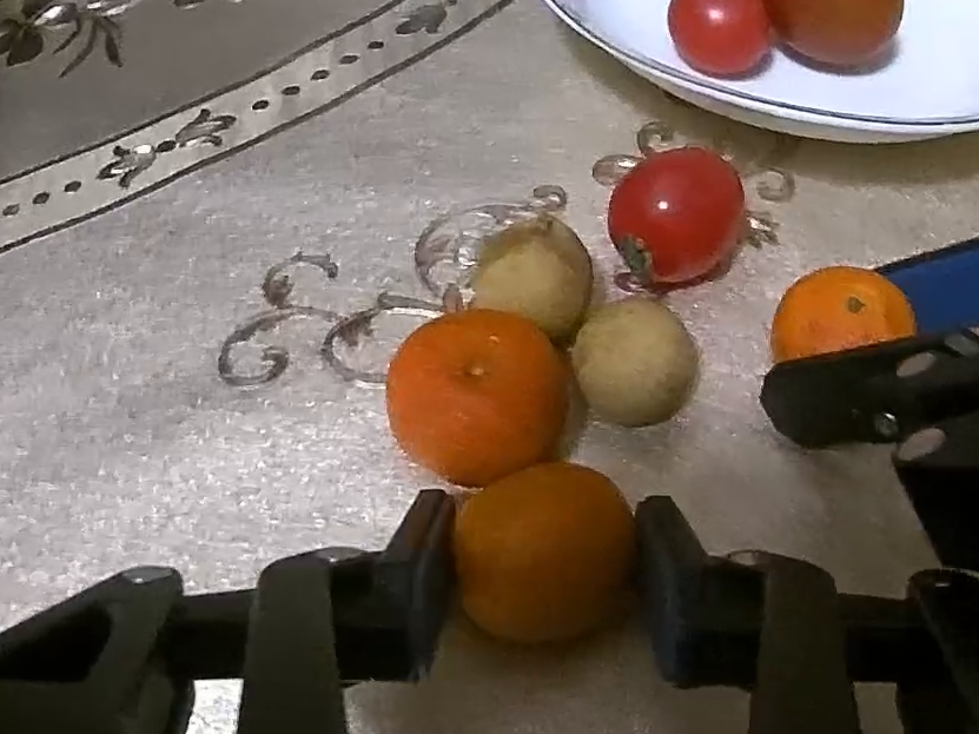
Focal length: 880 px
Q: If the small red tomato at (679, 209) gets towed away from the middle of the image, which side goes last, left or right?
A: Left
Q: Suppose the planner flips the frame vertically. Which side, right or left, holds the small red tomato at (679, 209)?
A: Right
